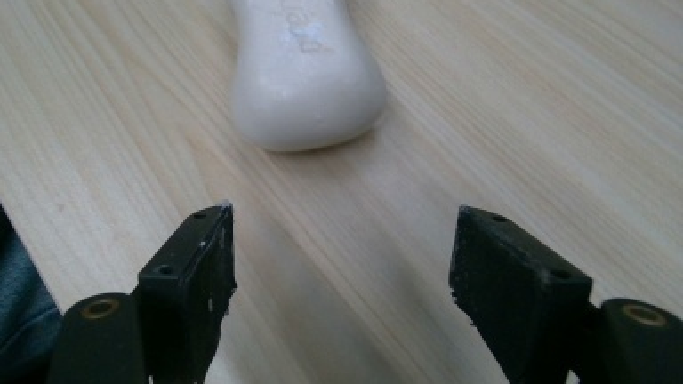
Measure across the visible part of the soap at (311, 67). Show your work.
Actual span ≈ 4.4 cm
Endpoints: (235, 72), (375, 63)
Apparent span = √((375 - 235)² + (72 - 63)²) = 140 px
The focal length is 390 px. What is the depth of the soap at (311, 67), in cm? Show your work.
Distance = focal length · actual span / apparent span = 390 · 4.4 / 140 = 12.3 cm
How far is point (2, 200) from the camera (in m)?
0.14
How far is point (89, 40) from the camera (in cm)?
16.3
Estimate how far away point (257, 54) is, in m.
0.12
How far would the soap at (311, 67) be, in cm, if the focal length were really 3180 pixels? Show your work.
Distance = focal length · actual span / apparent span = 3180 · 4.4 / 140 = 99.9 cm
